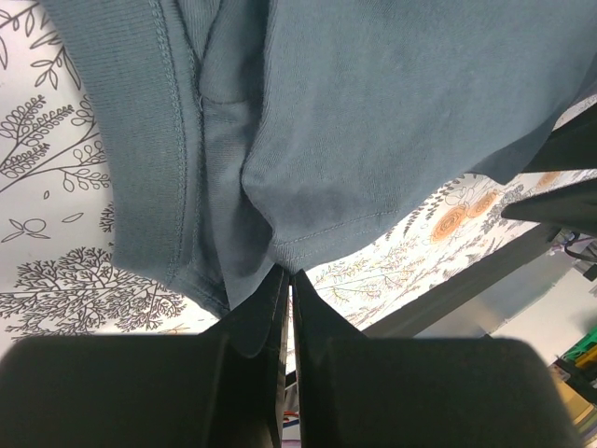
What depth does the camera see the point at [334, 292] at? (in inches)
10.4 in.
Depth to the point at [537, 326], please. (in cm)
258.6 cm.
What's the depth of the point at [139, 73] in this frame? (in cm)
9.6 cm.
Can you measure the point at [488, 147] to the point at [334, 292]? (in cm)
13.6 cm.
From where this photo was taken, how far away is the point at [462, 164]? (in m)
0.189 m.
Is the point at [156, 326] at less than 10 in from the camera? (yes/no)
Yes.
